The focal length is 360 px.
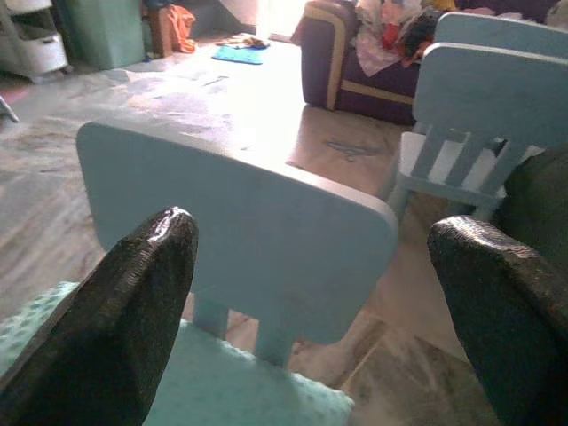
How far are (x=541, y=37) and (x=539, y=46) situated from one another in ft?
0.074

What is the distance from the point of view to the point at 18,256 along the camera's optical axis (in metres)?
1.050

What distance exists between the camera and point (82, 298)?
0.060 m

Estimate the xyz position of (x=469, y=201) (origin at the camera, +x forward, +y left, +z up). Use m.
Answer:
(1.005, -0.516, 0.023)

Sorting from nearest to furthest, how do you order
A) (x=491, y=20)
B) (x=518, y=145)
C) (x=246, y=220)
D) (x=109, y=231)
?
(x=246, y=220) → (x=109, y=231) → (x=518, y=145) → (x=491, y=20)

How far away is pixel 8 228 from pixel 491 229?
4.584ft

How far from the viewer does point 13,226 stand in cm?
113.9

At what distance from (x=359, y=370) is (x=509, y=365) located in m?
0.903

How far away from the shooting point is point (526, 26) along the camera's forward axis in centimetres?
99.5

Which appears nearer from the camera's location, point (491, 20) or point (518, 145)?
point (518, 145)

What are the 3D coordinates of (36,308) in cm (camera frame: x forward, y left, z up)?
(44.2, 30.7, -12.2)

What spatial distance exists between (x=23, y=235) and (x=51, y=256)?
5.78 inches

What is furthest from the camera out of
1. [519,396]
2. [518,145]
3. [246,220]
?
[518,145]

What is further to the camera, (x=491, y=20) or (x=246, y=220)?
(x=491, y=20)

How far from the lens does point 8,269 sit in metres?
1.015

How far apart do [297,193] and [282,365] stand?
0.227 meters

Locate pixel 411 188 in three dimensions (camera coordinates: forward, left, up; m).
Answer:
(1.036, -0.362, 0.059)

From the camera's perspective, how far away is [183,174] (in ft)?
1.248

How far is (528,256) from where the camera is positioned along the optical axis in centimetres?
7.1

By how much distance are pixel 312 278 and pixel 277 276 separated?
0.041m

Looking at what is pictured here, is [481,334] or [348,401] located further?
[348,401]

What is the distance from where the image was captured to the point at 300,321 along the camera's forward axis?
41.0 cm

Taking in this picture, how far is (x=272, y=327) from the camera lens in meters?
0.432
